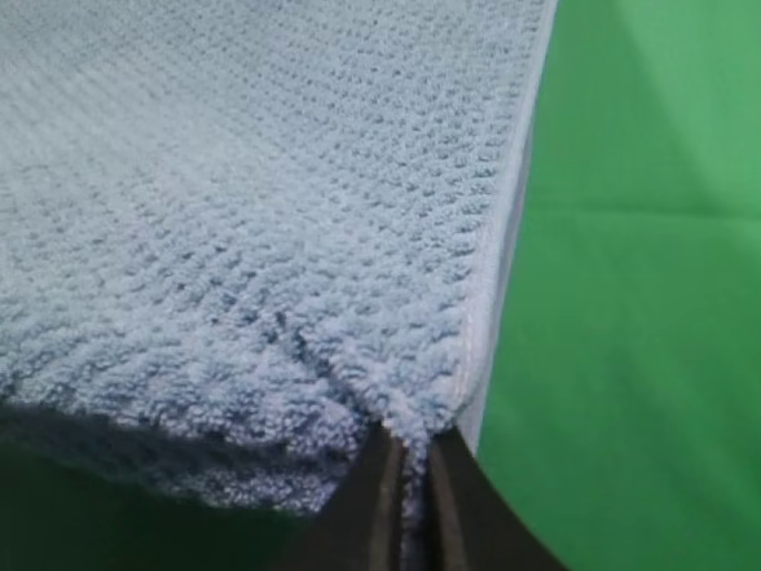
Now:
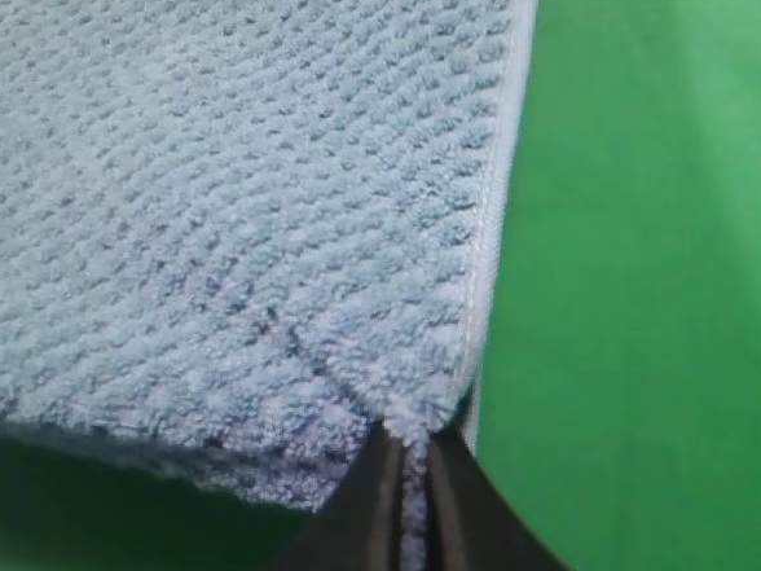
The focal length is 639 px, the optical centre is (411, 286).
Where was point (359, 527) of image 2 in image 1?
on the gripper
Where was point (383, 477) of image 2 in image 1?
on the gripper
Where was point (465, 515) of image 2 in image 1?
on the gripper
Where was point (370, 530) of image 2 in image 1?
on the gripper
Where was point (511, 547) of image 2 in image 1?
on the gripper
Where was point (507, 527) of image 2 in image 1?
on the gripper
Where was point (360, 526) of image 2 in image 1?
on the gripper
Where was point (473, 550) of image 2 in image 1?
on the gripper
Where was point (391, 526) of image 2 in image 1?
on the gripper
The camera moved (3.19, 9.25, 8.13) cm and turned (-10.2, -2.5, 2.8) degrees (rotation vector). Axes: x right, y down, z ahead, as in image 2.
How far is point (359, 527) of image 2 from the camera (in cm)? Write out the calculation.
In image 1: it moves with the camera, so can't triangulate
Depth ≈ 8.3 cm
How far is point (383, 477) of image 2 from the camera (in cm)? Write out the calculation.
In image 1: it moves with the camera, so can't triangulate
Depth ≈ 9.5 cm
